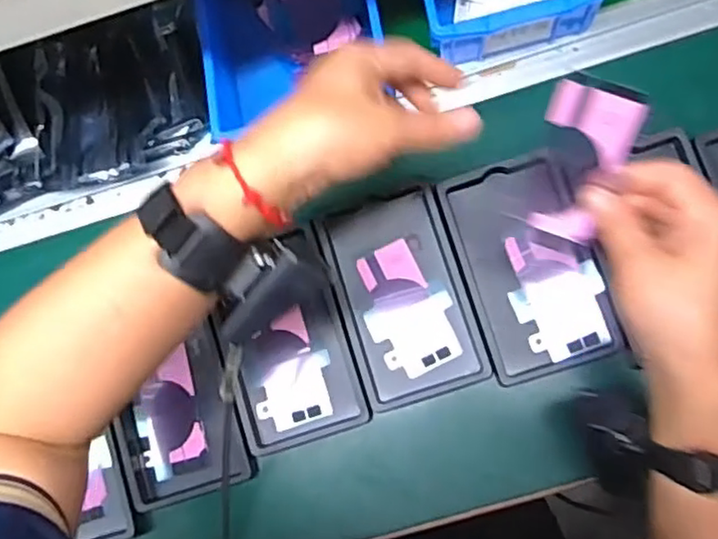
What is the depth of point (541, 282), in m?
0.480
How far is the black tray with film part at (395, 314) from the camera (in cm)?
49.4
